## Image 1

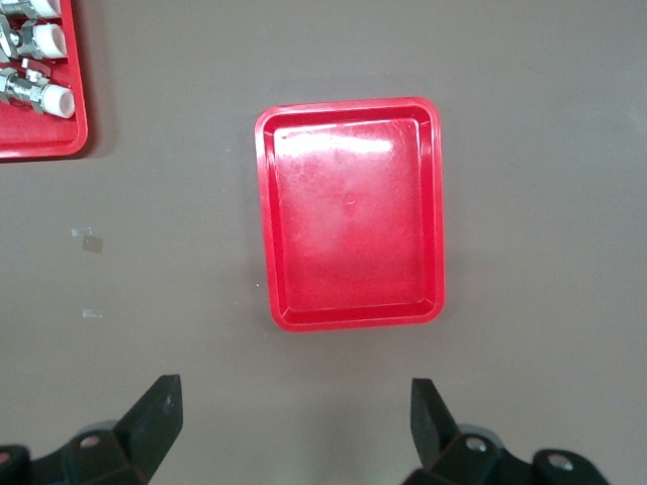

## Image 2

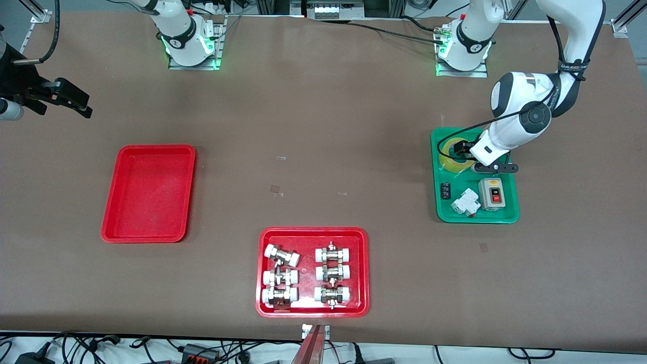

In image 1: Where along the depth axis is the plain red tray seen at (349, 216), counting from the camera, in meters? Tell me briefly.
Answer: The depth of the plain red tray seen at (349, 216) is 0.598 metres.
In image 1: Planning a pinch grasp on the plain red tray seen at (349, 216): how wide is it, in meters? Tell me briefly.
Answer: The true width of the plain red tray seen at (349, 216) is 0.263 metres.
